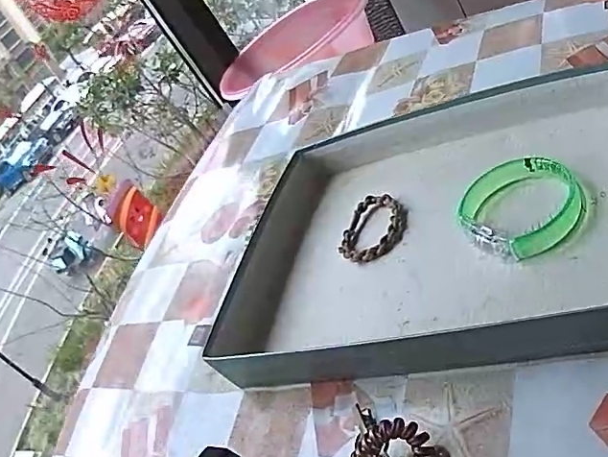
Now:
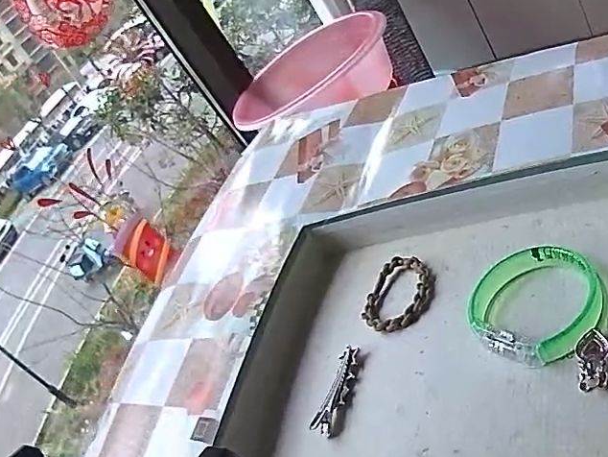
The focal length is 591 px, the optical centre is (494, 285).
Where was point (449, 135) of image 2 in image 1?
[429, 75]
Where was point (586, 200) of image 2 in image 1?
[551, 115]
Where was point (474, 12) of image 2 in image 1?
out of view
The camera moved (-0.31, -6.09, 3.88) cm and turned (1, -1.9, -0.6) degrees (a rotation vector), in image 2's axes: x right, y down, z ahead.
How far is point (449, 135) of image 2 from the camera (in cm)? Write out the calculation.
Match in image 1: (429, 75)
Lens distortion: too large to triangulate
Estimated depth: about 50.5 cm
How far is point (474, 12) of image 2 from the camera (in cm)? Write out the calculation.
Match in image 1: out of view, so can't triangulate
Estimated depth: about 151.2 cm
